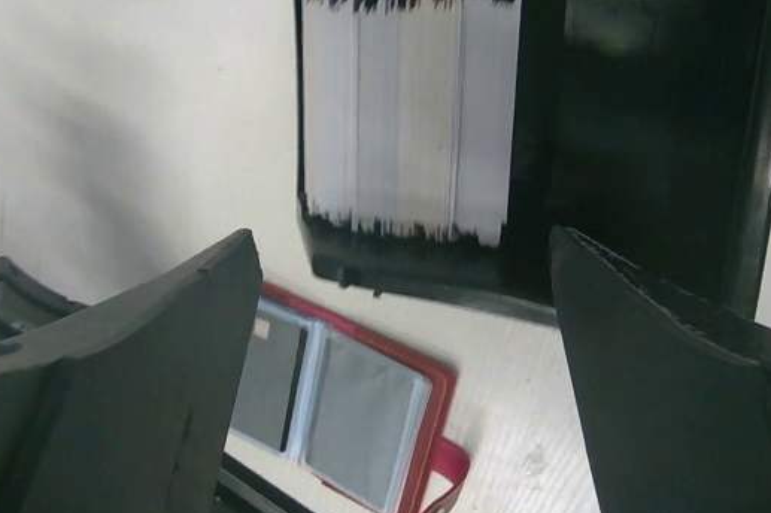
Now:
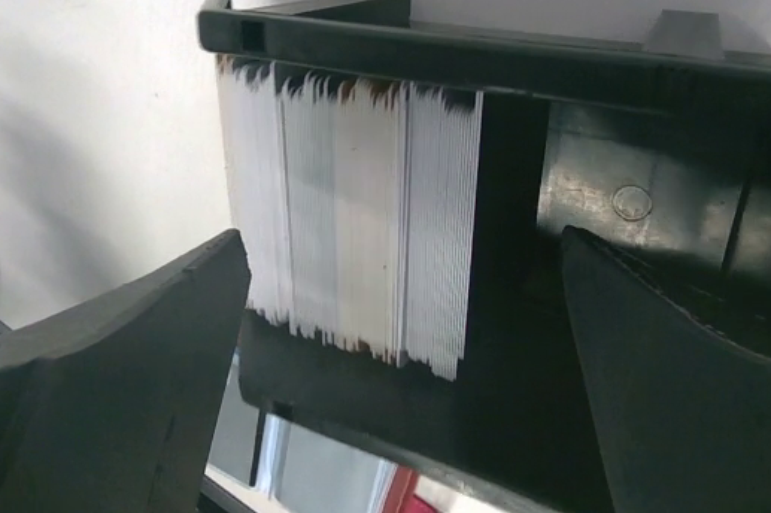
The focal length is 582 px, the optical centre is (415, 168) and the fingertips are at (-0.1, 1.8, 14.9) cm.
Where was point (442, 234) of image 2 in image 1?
[490, 108]
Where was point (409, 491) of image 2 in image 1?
[438, 432]
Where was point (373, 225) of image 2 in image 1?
[431, 115]
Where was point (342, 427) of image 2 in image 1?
[405, 281]
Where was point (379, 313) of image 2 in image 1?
[433, 196]
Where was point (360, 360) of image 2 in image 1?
[414, 242]
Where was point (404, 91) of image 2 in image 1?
out of view
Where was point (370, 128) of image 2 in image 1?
[432, 29]
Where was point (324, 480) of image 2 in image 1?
[356, 429]
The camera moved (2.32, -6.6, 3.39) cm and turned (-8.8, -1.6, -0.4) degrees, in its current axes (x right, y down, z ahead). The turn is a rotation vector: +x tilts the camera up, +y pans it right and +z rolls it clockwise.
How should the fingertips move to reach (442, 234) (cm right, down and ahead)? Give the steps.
Same point in image 1: (490, 108)
Lens distortion: small
Without the rotation = (490, 108) rotated by (8.8, 1.6, 0.4) degrees = (510, 16)
Disparity in y = 16 - 234 = -218 px
Pixels from centre = 16 - 168 = -152 px
Depth = (focal length * move down - pixels from centre * move ahead) / disparity = (582 * (-6.6) - (-152) * 3.39) / (-218) = (-3841.2 - (-515.28)) / (-218) = -3325.92 / (-218) = 15.3 cm
Right of the camera = (x - centre x) * depth / focal length = (442 - 415) * 15.3 / 582 = 0.7 cm
Down from the camera = (y - centre y) * depth / focal length = (234 - 168) * 15.3 / 582 = 1.7 cm
From the fingertips = (right, down, depth) - fingertips = (0.7, 1.7, 15.3) - (-0.1, 1.8, 14.9) = (0.8, -0.1, 0.4) cm
Is that point where the fingertips would close? yes
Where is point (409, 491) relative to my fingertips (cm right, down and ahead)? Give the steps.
Same point in image 1: (438, 432)
Lens distortion: small
Without the rotation = (438, 432) rotated by (8.8, 1.6, 0.4) degrees = (451, 331)
Disparity in y = 331 - 491 = -160 px
Pixels from centre = 331 - 168 = 163 px
Depth = (focal length * move down - pixels from centre * move ahead) / disparity = (582 * (-6.6) - 163 * 3.39) / (-160) = (-3841.2 - 552.57) / (-160) = -4393.77 / (-160) = 27.5 cm
Right of the camera ~ -0.3 cm
Down from the camera ~ 15.5 cm
From the fingertips = (right, down, depth) - fingertips = (-0.3, 15.5, 27.5) - (-0.1, 1.8, 14.9) = (-0.2, 13.7, 12.6) cm
Is that point where the fingertips would close? no
